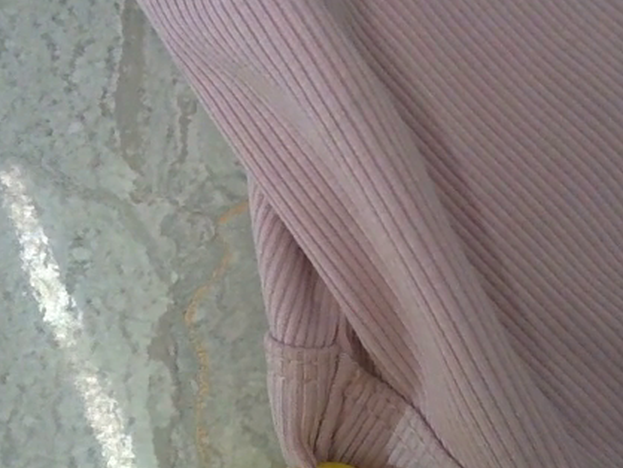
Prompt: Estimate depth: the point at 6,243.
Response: Approx. 10.4 centimetres

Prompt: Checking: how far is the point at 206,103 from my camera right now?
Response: Approx. 9.8 centimetres

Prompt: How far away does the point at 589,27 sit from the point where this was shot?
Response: Approx. 10.4 centimetres

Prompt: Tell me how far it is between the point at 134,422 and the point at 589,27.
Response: Approx. 10.5 centimetres

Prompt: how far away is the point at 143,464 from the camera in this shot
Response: Approx. 9.7 centimetres

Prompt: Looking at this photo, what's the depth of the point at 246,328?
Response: Approx. 9.9 centimetres

